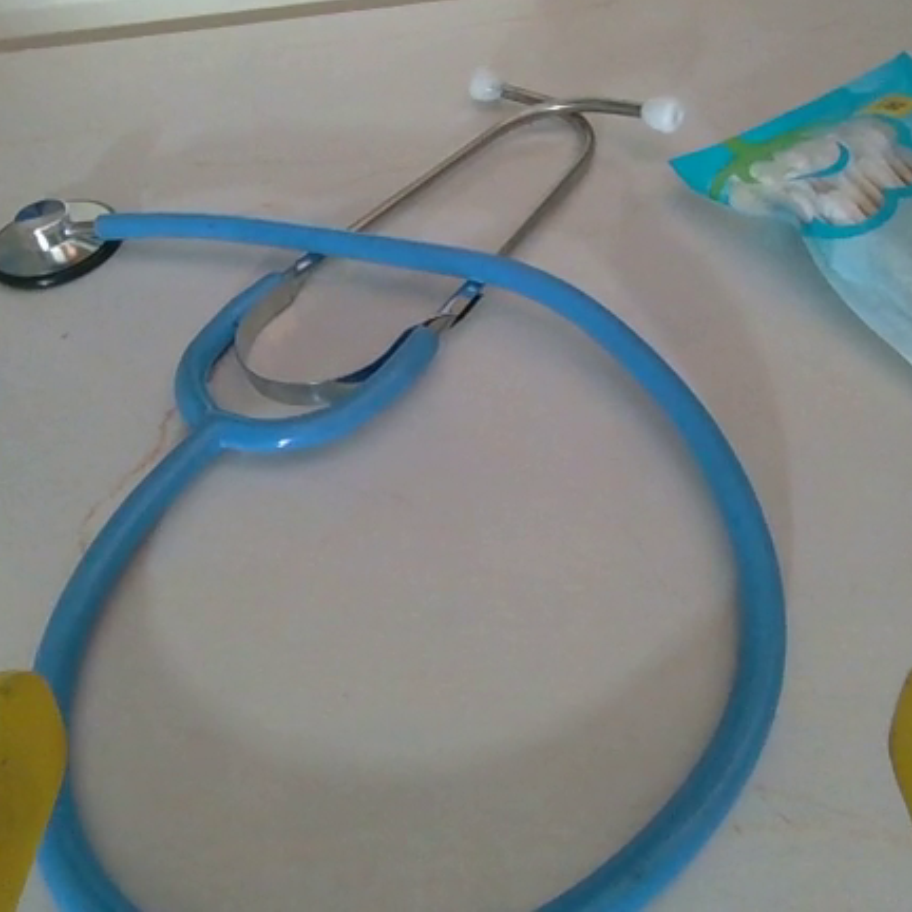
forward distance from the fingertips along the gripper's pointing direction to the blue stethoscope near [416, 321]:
15.3 centimeters
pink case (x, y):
not in view
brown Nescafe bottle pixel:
brown Nescafe bottle not visible
